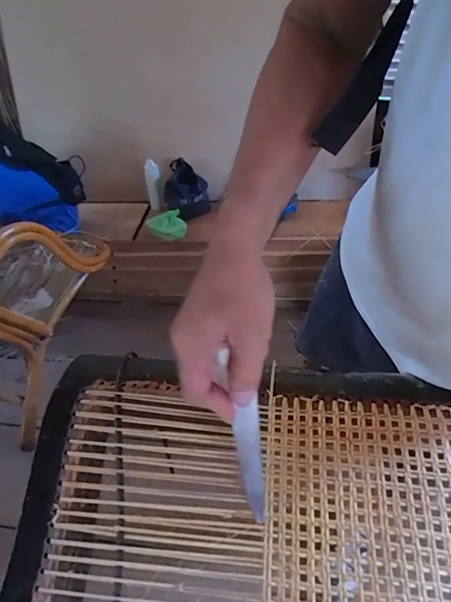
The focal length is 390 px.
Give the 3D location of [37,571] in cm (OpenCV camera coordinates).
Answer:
(-17.4, 25.0, 35.7)

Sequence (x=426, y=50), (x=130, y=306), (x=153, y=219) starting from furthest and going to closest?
(x=130, y=306)
(x=153, y=219)
(x=426, y=50)

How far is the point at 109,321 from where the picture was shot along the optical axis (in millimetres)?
1749

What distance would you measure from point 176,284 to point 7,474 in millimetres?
953

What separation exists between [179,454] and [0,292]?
4.209ft

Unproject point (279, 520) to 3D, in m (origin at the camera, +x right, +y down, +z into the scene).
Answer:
(0.049, 0.199, 0.350)

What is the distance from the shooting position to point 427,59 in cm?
22.6

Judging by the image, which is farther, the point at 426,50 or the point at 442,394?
the point at 442,394

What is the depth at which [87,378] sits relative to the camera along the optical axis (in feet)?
1.42

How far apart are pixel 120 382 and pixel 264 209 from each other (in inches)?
9.74

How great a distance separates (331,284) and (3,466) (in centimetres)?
117.4

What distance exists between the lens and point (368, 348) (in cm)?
62.7

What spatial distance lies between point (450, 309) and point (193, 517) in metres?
0.29

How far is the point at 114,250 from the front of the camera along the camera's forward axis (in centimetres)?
165.3

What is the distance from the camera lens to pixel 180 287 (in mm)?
1773

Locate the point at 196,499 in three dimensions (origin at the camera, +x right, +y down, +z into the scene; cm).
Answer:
(-2.8, 18.8, 36.6)

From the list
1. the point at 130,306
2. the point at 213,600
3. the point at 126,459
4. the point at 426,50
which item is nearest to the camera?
the point at 426,50

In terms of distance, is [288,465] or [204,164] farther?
[204,164]

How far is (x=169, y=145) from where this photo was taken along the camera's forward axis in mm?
1590

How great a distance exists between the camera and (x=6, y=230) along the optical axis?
96.3 cm

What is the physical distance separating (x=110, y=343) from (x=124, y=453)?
4.703 ft

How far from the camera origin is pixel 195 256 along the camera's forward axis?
68.11 inches

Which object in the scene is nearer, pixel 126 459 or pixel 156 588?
pixel 156 588
